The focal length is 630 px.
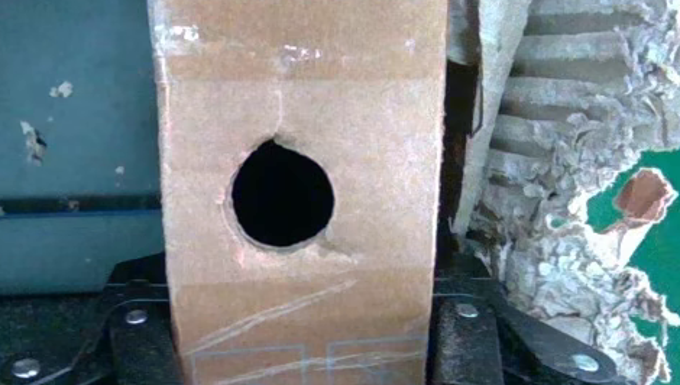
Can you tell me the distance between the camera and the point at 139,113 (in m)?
0.282

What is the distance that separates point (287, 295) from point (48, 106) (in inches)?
8.32

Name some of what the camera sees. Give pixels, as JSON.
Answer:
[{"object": "cardboard box", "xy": [297, 55]}]

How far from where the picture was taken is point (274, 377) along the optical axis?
4.58 inches

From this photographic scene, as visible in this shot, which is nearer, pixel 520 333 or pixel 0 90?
pixel 520 333

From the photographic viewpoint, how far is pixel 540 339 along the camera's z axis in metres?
0.120

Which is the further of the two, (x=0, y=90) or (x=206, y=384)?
(x=0, y=90)

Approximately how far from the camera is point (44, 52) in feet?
0.883

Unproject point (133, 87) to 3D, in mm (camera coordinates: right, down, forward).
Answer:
(-94, -48, 279)

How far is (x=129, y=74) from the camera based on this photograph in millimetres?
277

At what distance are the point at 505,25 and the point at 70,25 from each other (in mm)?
200

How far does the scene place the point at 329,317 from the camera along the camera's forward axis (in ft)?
0.377

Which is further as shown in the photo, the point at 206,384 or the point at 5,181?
the point at 5,181

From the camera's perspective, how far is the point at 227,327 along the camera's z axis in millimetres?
113

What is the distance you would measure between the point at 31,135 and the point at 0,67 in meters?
0.032

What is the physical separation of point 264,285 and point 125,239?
192mm

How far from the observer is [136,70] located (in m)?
0.277

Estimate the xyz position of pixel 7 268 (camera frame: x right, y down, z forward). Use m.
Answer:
(-0.155, 0.035, 0.275)
